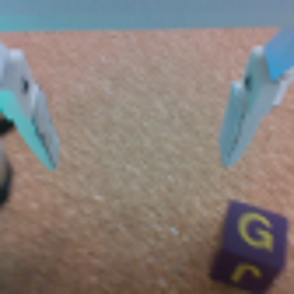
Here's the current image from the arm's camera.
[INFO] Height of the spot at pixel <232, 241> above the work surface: 3.5 cm
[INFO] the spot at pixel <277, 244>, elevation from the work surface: 3.5 cm
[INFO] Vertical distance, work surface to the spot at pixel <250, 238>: 3.5 cm
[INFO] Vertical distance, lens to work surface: 21.3 cm
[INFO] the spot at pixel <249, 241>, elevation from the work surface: 3.5 cm
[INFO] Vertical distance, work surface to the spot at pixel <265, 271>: 2.7 cm
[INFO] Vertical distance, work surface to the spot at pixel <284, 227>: 3.5 cm
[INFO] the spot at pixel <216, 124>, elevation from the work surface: 0.0 cm
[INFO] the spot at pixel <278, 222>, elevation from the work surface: 3.5 cm
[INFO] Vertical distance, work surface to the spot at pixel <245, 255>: 3.4 cm
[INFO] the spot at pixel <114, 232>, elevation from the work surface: 0.0 cm
